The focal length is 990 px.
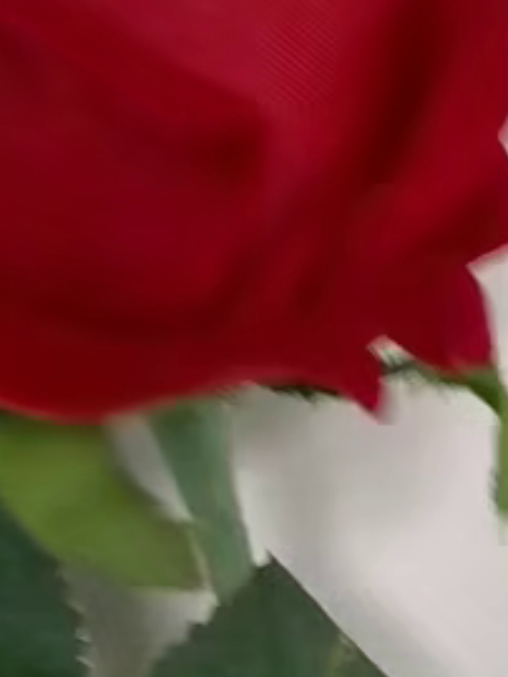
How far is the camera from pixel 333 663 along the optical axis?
10.8 cm

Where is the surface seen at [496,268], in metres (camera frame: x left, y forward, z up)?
(-0.032, 0.130, 0.009)

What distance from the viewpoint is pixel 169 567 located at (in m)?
0.109

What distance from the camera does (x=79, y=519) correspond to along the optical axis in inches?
3.98

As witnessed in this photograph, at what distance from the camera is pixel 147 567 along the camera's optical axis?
0.106 metres

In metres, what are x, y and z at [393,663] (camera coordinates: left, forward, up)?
(-0.019, 0.130, -0.043)

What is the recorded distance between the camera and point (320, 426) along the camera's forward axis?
127 mm

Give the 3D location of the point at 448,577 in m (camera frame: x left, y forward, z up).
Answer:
(-0.026, 0.131, -0.032)

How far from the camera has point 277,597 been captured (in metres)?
0.107

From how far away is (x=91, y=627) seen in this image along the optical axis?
0.123 m

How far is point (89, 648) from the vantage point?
0.402 ft

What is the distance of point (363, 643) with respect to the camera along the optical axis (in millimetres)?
129
